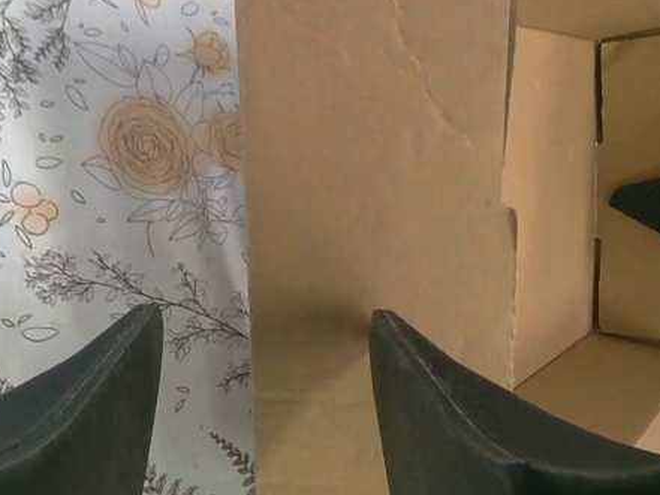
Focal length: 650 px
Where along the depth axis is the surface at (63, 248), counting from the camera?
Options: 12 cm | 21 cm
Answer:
21 cm
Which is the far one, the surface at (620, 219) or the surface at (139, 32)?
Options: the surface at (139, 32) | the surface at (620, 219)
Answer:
the surface at (620, 219)
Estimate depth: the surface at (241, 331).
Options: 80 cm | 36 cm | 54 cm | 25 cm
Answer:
25 cm
